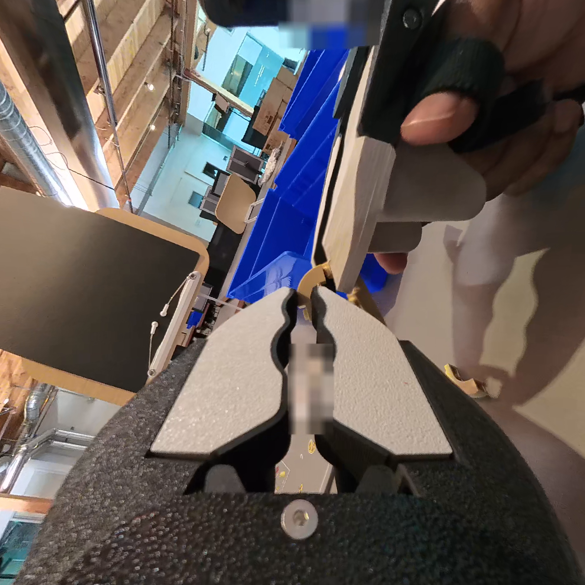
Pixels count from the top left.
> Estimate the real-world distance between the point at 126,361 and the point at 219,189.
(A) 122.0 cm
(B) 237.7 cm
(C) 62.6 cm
B
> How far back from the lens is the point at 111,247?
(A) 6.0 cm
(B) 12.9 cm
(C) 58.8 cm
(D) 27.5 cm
C
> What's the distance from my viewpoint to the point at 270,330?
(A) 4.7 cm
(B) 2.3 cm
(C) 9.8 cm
C
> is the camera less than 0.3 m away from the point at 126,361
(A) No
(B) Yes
A
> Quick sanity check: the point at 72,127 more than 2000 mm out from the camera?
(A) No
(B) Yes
B
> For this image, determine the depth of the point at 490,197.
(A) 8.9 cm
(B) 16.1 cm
B
